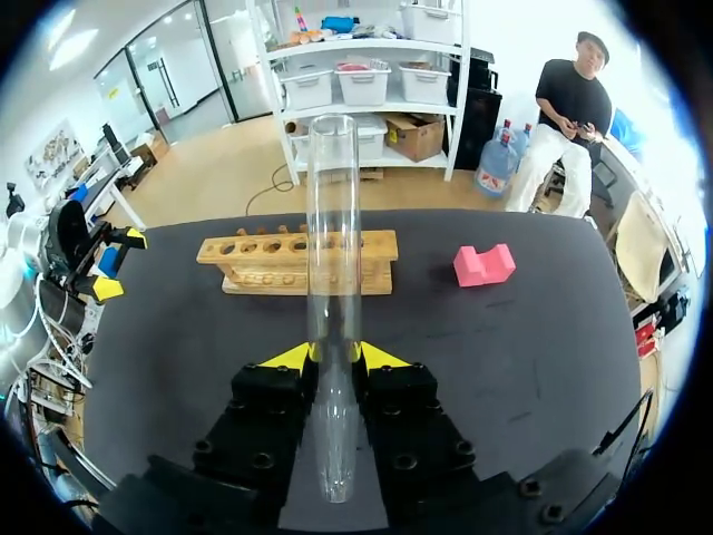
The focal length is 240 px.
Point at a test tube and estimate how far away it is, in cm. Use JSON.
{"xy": [332, 172], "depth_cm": 9.9}
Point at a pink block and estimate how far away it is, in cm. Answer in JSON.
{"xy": [494, 266], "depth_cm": 27.7}
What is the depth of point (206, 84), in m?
2.782
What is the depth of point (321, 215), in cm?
9.8
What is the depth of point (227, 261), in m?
0.255
